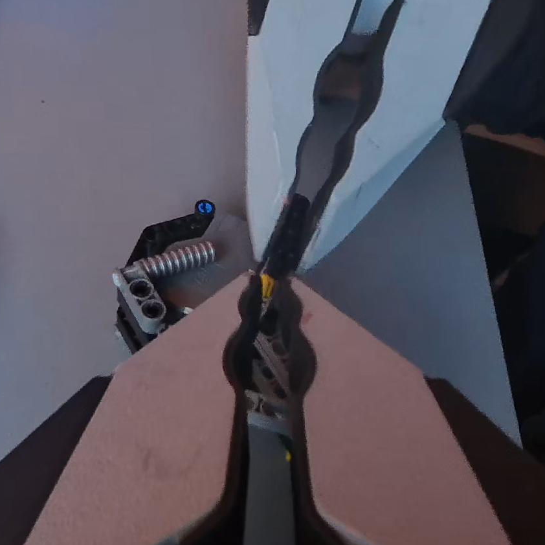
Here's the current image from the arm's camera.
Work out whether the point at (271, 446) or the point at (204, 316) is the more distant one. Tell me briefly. That would be the point at (271, 446).
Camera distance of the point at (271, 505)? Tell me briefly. Its depth is about 17.0 centimetres.
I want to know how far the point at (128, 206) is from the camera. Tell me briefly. 21.3 centimetres or so.
